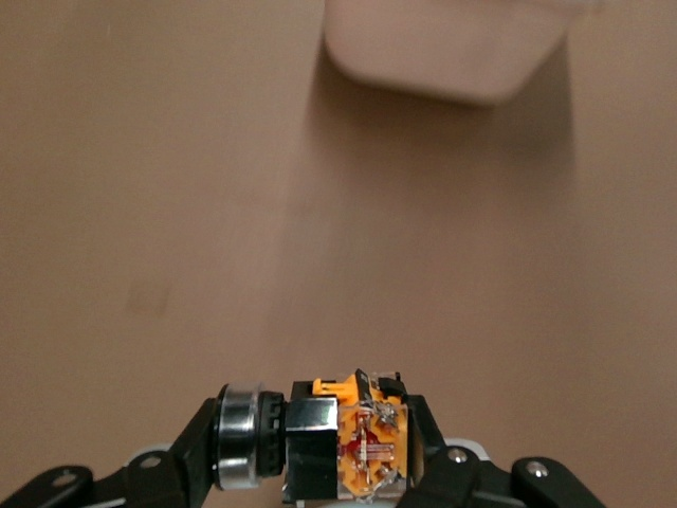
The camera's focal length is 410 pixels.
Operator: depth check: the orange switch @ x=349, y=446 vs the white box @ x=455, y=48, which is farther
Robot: the white box
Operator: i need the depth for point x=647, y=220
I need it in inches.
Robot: 14.6 inches
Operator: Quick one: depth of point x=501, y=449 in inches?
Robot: 11.4 inches
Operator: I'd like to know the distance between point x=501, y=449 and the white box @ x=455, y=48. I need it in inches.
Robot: 11.7 inches
